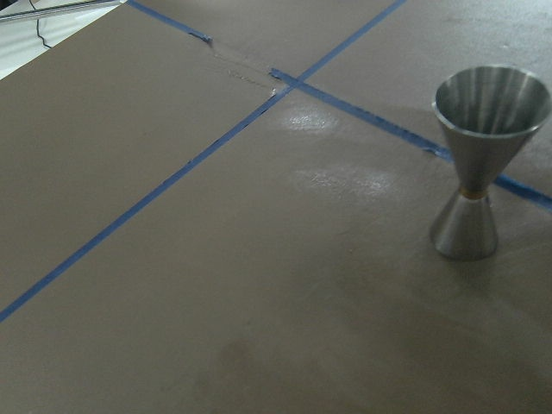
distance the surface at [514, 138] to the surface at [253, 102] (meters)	0.25
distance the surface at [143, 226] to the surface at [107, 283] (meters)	0.06
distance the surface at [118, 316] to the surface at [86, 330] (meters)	0.03
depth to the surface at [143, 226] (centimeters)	35
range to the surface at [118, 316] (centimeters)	31
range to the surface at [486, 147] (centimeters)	22
